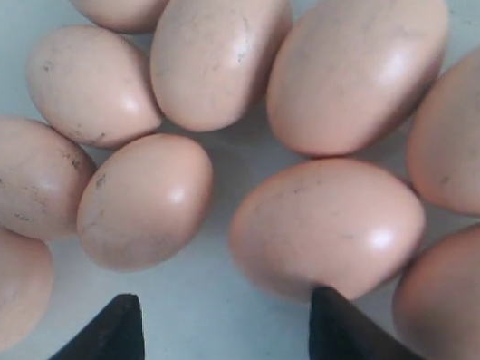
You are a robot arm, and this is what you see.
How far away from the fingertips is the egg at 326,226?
Around 38 mm, I'd say.
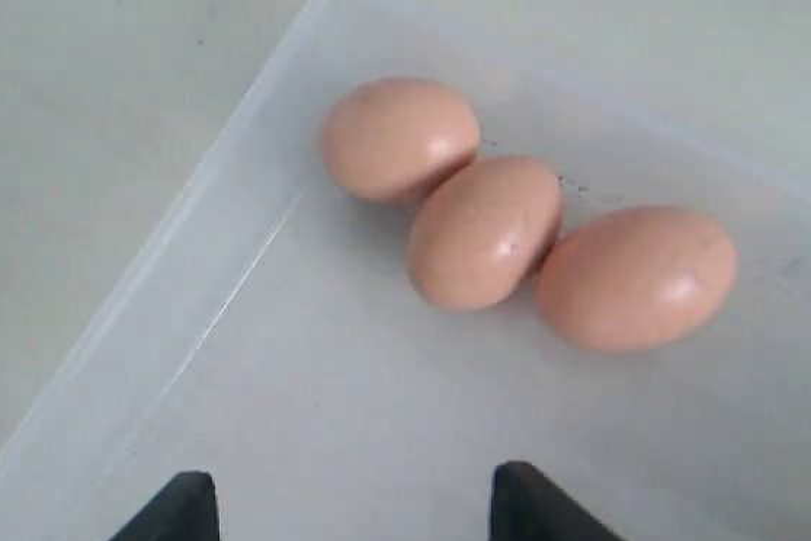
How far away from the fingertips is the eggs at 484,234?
Around 122 mm, I'd say.
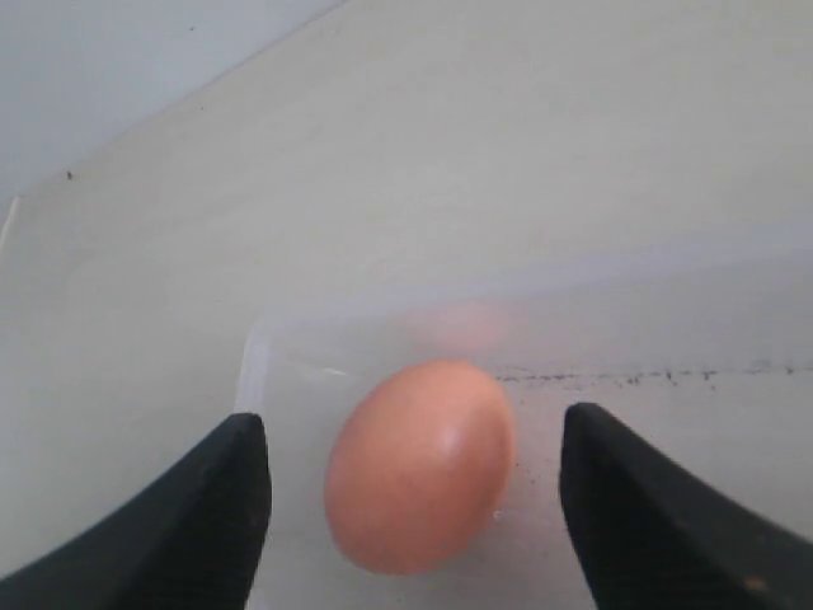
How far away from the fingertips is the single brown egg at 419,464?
Around 26 mm, I'd say.
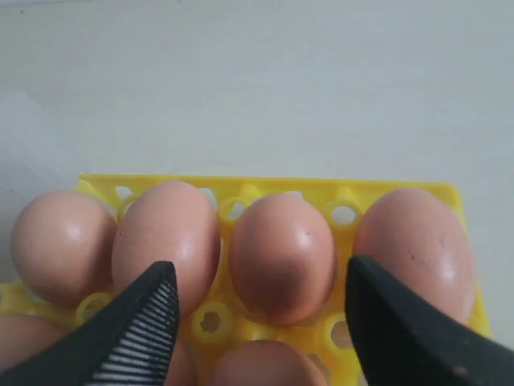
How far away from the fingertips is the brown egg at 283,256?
Around 17 mm, I'd say.
